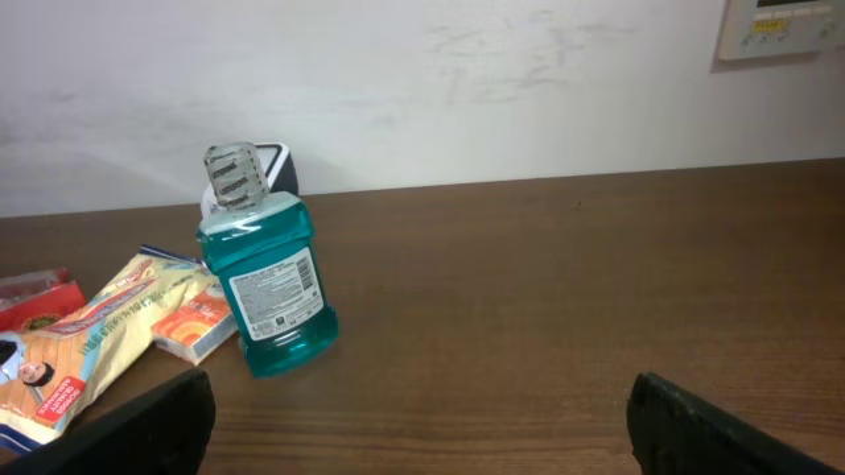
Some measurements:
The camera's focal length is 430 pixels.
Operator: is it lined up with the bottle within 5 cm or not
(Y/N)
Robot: N
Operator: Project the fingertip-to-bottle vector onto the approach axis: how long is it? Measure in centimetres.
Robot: 18.1 cm or so.
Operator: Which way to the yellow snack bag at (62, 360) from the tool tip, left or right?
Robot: Should be left.
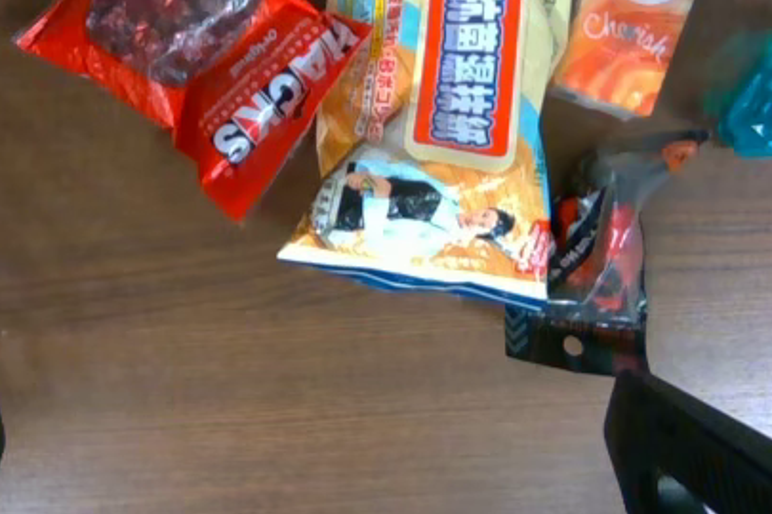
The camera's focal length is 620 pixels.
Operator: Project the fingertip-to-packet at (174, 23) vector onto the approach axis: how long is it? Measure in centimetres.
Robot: 23.6 cm or so.
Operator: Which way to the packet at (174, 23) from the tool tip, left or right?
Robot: Should be left.
